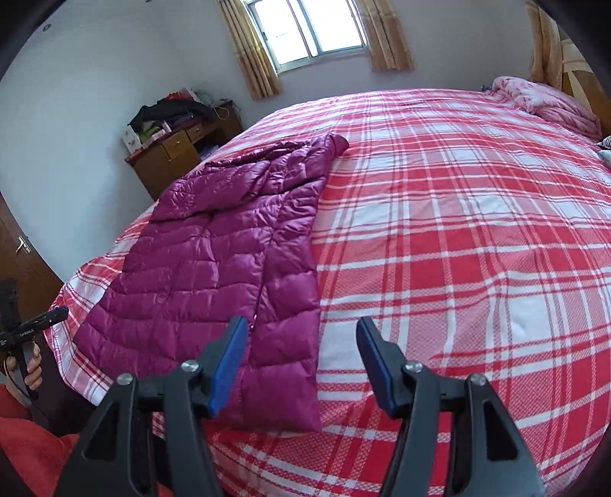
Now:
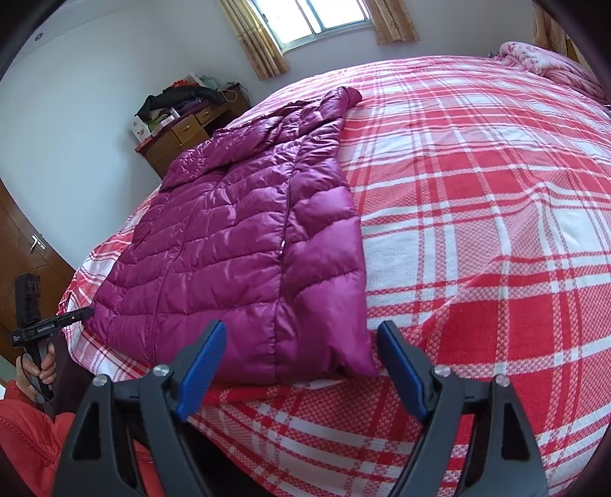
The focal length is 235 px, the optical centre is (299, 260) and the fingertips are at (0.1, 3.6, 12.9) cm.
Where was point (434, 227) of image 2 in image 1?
[392, 318]
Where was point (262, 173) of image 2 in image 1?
[244, 235]
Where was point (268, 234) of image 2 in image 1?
[243, 307]
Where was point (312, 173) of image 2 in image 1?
[285, 251]
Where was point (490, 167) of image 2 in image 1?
[457, 251]
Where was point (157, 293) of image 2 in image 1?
[148, 335]
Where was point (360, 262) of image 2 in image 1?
[314, 352]
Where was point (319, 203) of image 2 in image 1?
[287, 288]
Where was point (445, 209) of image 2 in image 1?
[406, 300]
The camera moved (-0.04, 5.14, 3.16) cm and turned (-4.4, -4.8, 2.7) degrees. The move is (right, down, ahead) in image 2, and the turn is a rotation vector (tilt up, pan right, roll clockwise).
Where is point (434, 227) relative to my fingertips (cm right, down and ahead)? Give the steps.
Match in image 1: (392, 318)
Lens distortion: too large to triangulate
Estimated depth ≈ 14.0 cm
Right of the camera ≈ 9.3 cm
Down from the camera ≈ -2.3 cm
From the fingertips = (right, down, depth) - fingertips = (9.3, -2.3, 14.0) - (0.1, 3.6, 12.9) = (9.2, -5.9, 1.1) cm
Between the fingers? no
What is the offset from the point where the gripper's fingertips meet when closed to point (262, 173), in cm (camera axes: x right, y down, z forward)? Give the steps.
Match in image 1: (244, 235)
Lens distortion: too large to triangulate
Estimated depth ≈ 26.9 cm
Right of the camera ≈ -4.4 cm
Down from the camera ≈ -10.6 cm
From the fingertips = (right, down, depth) - fingertips = (-4.4, -10.6, 26.9) - (0.1, 3.6, 12.9) = (-4.5, -14.2, 14.0) cm
Between the fingers? no
